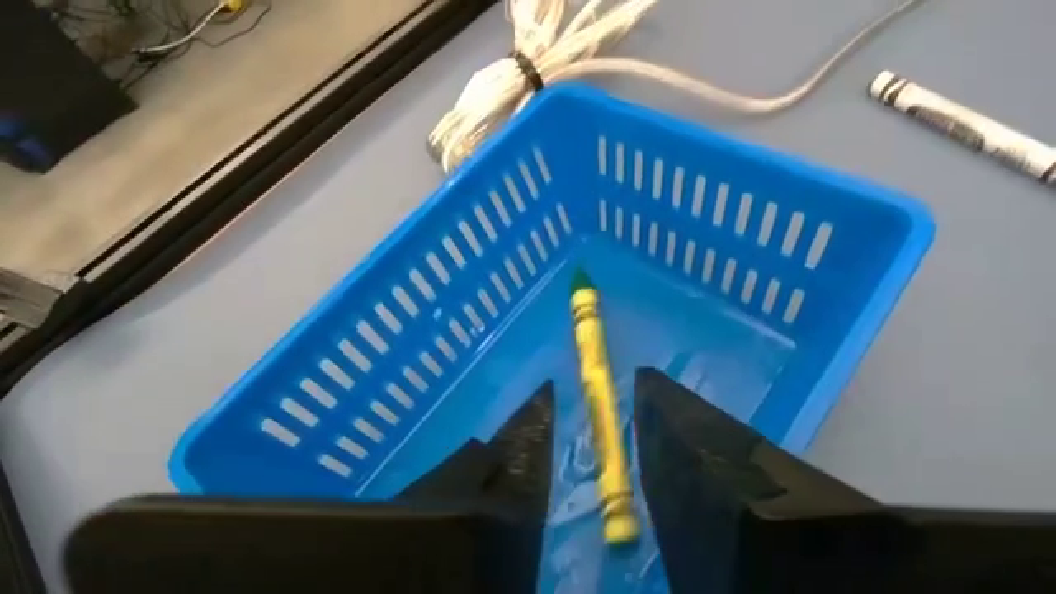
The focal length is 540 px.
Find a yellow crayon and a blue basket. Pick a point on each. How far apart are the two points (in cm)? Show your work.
Yellow crayon: pixel (589, 372), depth ≈ 16.7 cm
Blue basket: pixel (710, 215), depth ≈ 15.5 cm
Difference in the image plane ≈ 5.8 cm
Depth difference = 16.7 − 15.5 = 1.2 cm
Distance = √(difference in the image plane² + depth difference²) = √(5.8² + 1.2²) = 5.9 cm
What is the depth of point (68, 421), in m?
0.212
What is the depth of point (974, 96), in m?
0.203
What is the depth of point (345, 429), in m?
0.158
